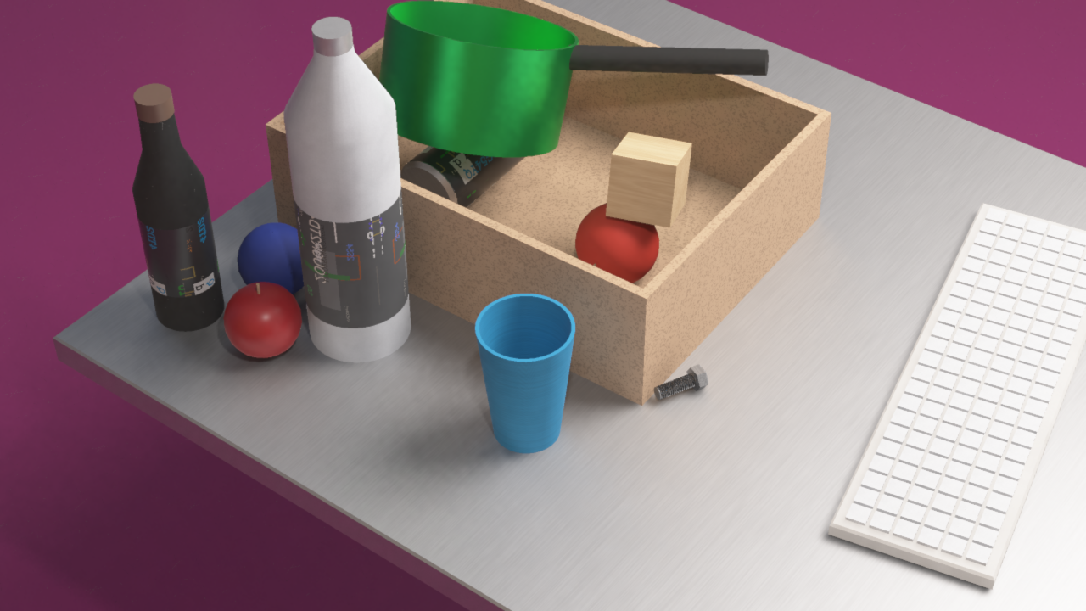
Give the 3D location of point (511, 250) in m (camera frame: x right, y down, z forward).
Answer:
(-0.026, -0.045, 1.562)

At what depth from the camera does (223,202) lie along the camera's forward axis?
9.022 feet

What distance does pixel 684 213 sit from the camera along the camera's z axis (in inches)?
69.17

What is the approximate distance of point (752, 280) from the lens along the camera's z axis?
167.5 cm

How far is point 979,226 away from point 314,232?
614 millimetres

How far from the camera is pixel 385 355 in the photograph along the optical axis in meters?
1.62

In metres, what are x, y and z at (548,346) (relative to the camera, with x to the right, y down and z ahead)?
(0.004, 0.033, 1.529)

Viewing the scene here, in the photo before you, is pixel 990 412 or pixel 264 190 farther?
pixel 264 190

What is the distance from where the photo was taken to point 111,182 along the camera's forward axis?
109.71 inches

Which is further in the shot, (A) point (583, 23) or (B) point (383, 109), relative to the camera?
(A) point (583, 23)

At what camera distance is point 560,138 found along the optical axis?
1843 mm

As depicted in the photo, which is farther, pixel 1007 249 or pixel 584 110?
pixel 584 110

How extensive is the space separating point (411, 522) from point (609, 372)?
0.22 metres

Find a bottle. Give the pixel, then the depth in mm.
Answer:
(348, 201), 1498 mm

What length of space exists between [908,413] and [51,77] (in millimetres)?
1850

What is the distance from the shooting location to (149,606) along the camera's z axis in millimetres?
2200

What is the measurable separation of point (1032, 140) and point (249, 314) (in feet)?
5.33

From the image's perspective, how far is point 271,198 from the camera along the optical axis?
70.15 inches
